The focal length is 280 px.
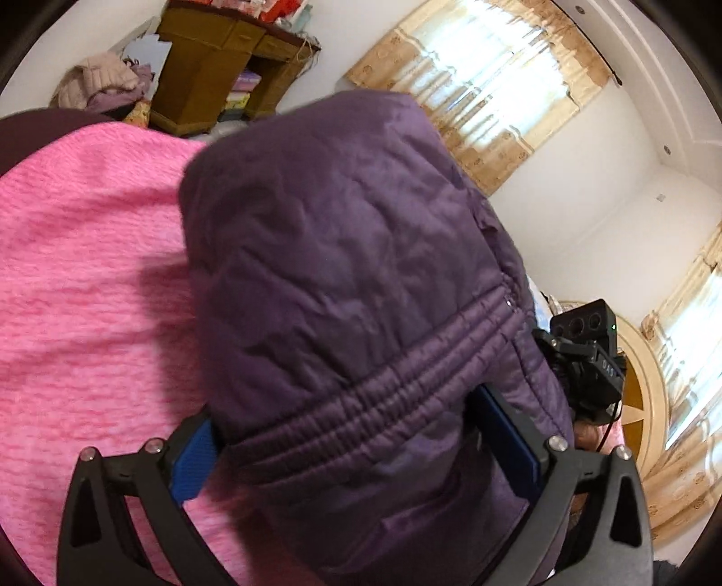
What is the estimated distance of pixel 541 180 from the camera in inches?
67.87

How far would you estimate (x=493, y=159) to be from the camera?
1687 millimetres

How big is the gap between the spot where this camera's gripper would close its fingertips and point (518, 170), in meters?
2.37

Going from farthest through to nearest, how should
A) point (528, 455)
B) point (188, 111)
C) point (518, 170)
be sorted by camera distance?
point (518, 170) → point (188, 111) → point (528, 455)

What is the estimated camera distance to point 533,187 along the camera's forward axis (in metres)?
1.78

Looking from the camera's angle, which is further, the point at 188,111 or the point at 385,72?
the point at 385,72

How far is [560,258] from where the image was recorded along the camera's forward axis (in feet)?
6.84

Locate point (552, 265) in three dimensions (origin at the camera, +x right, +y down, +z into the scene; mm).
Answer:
(1918, -420, 2145)

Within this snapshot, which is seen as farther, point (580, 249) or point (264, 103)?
point (580, 249)

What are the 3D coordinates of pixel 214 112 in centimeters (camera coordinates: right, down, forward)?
(-74.6, -106.1, 108.4)

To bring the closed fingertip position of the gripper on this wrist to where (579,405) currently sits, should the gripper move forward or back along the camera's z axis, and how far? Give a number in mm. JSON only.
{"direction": "forward", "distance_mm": 54}

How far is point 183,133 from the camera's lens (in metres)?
1.01

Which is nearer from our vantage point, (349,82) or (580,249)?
(349,82)

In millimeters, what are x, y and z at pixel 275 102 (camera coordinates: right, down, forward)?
(-578, -1565, 1617)

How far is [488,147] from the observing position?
1638 millimetres

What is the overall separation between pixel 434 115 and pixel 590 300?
1.83 m

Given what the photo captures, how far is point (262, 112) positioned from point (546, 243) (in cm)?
260.2

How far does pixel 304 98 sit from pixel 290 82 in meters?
0.18

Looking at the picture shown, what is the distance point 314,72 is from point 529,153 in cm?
176.1

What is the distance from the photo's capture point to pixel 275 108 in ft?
5.62

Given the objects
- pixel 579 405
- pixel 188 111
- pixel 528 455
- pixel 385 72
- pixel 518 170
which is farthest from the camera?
pixel 518 170

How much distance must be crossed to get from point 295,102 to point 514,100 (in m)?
1.67

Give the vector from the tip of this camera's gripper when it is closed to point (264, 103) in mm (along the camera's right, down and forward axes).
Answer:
(-612, -1476, 1346)

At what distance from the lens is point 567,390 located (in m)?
0.19

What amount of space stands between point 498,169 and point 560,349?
2142mm

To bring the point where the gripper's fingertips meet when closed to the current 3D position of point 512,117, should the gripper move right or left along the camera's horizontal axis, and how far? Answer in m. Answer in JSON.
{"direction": "right", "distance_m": 1.193}

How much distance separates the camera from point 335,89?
1600 mm
